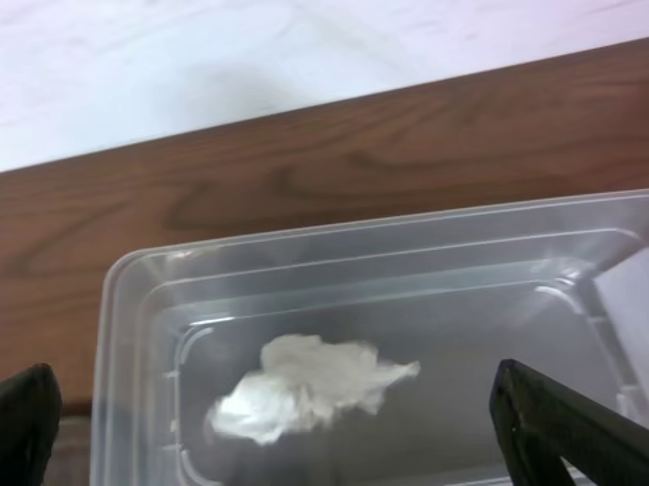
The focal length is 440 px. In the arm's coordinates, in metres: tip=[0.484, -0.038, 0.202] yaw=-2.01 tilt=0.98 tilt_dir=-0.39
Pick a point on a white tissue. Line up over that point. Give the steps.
White tissue: at (319, 378)
Where the gripper would land: (290, 469)
Error right in the picture ≈ 0.019 m
Error up in the picture ≈ 0.043 m
Picture right, in the arm's axes = (cos(yaw), sin(yaw)) = (cos(-2.01), sin(-2.01)) = (-0.425, -0.905)
Picture up, in the arm's axes = (-sin(yaw), cos(yaw)) = (0.905, -0.425)
Move = error right × picture right + error up × picture up = 0.019 × (-0.425, -0.905) + 0.043 × (0.905, -0.425) = (0.031, -0.035) m
New position = tip + move = (0.484, -0.038) + (0.031, -0.035) = (0.515, -0.073) m
Distance to move = √(0.031² + (-0.035)²) = 0.047 m
Lined up to begin with (within 0.02 m)? 0.047 ≥ 0.02, so no
